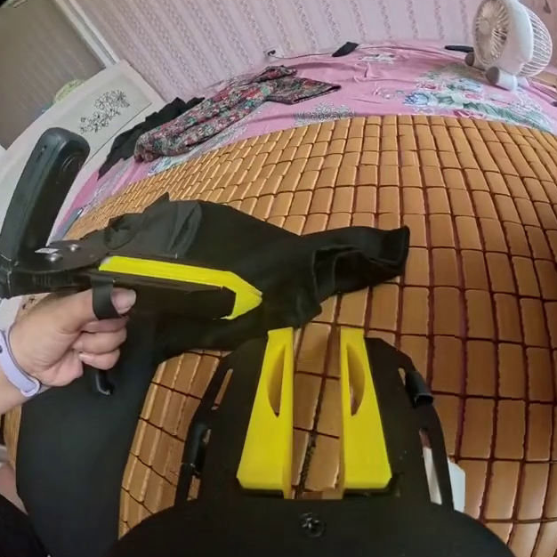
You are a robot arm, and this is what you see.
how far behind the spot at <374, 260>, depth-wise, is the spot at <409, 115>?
13.5 cm
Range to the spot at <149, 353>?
23.9 cm
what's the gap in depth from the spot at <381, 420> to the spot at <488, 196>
12.4 cm
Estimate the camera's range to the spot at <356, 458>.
5.2 cm
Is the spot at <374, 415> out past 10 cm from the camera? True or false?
False
